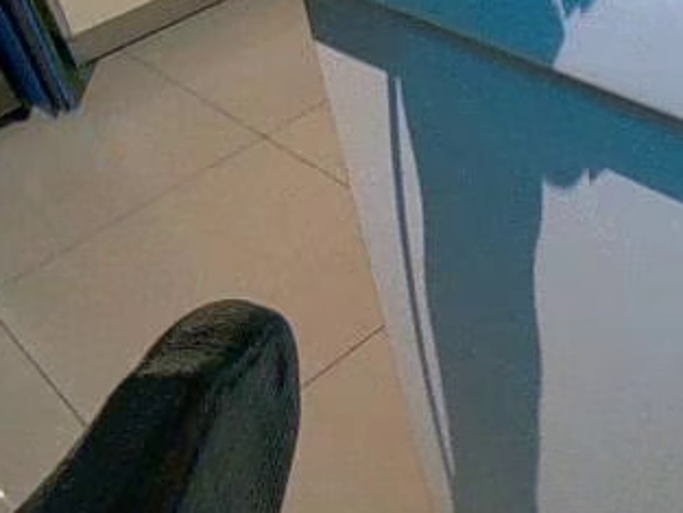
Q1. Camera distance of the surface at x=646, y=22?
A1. ~20.5 centimeters

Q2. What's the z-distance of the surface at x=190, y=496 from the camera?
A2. ~6.9 centimeters

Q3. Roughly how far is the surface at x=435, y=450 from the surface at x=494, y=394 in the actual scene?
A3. ~12.7 centimeters

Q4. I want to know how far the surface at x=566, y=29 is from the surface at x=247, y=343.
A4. ~17.0 centimeters

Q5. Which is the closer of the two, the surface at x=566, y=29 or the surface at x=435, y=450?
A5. the surface at x=566, y=29

